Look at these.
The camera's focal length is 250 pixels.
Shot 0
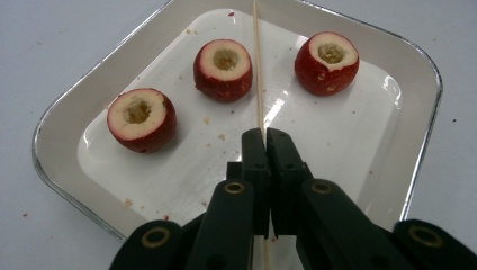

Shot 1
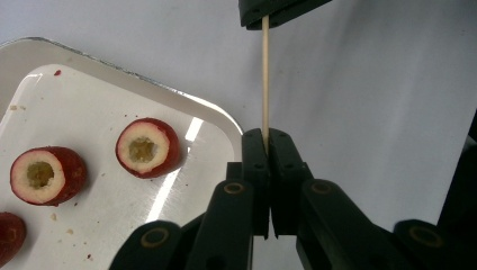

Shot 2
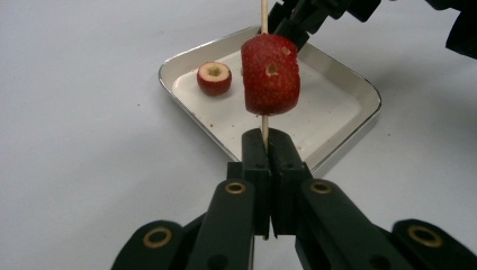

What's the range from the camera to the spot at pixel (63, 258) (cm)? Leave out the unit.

12.8

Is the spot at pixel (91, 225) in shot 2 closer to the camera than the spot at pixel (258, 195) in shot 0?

no

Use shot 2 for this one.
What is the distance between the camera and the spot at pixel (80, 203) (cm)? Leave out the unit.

14.7

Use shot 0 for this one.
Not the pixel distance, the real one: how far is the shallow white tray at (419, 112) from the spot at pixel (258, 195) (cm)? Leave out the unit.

9.3

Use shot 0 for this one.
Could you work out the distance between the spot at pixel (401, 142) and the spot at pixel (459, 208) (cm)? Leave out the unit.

3.6

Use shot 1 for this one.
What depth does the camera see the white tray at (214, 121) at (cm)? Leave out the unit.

13.6

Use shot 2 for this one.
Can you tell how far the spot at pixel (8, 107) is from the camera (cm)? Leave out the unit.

18.5

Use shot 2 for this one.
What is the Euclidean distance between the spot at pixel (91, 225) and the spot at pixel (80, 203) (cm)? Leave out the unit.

1.7

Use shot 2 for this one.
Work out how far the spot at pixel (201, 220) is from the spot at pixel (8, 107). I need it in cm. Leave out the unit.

20.7

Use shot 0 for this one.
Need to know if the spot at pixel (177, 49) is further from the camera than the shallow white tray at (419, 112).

yes

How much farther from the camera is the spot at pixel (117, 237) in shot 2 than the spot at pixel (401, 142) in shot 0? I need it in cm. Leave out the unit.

2.2

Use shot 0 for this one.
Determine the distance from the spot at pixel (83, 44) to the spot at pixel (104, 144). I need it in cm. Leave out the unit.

7.9

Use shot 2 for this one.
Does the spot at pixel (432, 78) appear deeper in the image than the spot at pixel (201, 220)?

yes

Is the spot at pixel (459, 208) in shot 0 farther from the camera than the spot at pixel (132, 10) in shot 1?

no

